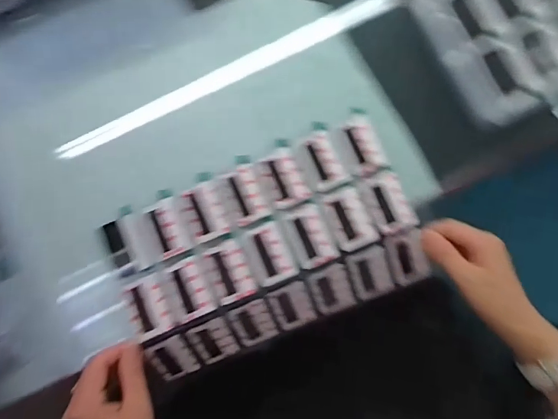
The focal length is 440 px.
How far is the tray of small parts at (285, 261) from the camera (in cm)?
43.4
